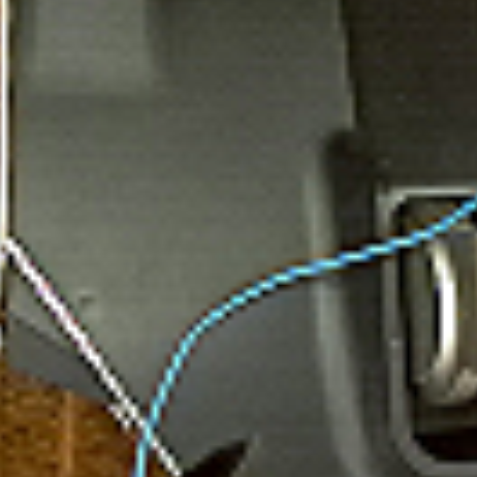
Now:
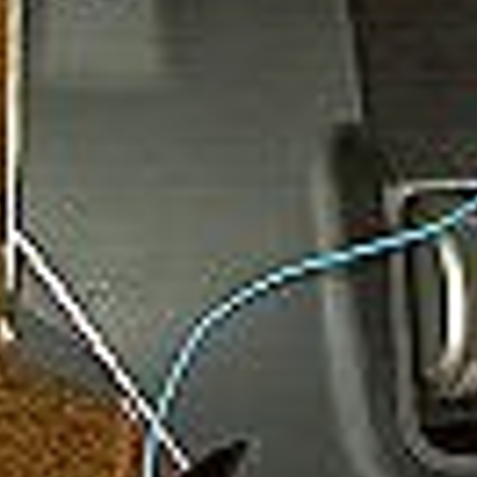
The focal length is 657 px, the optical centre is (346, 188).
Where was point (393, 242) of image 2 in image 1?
moved
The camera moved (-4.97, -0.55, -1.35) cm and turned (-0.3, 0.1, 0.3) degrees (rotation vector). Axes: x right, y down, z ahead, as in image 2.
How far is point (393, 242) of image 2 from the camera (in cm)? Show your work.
In image 1: it moved, so can't triangulate
Depth ≈ 40.9 cm
